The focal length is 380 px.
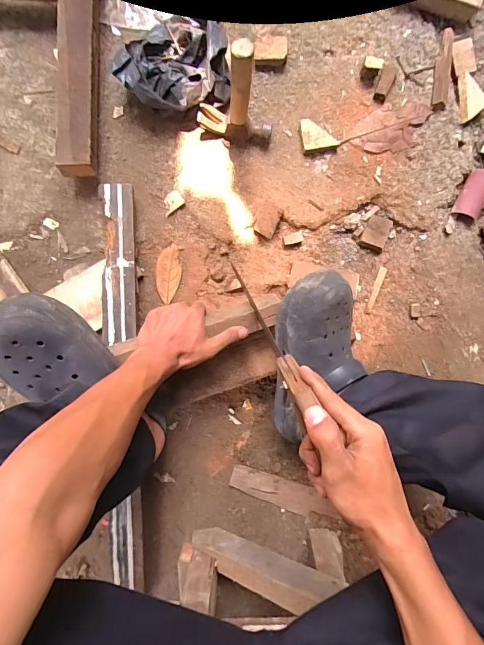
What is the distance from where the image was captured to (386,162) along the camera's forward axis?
27.05 inches

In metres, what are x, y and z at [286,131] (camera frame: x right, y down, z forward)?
(0.080, -0.344, 0.688)

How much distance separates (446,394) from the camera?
456 mm

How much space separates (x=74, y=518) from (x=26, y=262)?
1.785 feet

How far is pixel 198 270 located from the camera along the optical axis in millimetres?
687

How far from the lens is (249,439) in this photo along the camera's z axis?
678 millimetres

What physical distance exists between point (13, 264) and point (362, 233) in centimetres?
62.3

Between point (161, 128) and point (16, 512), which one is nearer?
point (16, 512)

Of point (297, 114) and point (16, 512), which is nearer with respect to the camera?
point (16, 512)

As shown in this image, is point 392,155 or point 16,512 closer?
point 16,512

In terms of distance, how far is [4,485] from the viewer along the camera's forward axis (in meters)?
0.255

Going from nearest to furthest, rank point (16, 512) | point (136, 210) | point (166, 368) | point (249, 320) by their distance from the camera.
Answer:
point (16, 512)
point (166, 368)
point (249, 320)
point (136, 210)

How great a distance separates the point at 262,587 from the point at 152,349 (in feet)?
1.222

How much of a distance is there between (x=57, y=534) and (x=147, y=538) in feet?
1.610

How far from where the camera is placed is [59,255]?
68.4 centimetres

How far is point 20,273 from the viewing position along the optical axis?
0.680 metres

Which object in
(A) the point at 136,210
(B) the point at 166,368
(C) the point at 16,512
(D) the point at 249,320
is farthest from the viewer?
(A) the point at 136,210

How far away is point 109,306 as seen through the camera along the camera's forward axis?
63.7 cm

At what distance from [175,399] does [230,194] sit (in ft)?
1.207

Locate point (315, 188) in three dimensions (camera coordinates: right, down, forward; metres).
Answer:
(0.131, -0.239, 0.684)

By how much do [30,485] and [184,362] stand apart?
25.6cm

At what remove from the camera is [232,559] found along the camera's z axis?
584 millimetres

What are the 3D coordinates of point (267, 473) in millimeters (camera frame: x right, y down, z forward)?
(45, 267, 675)
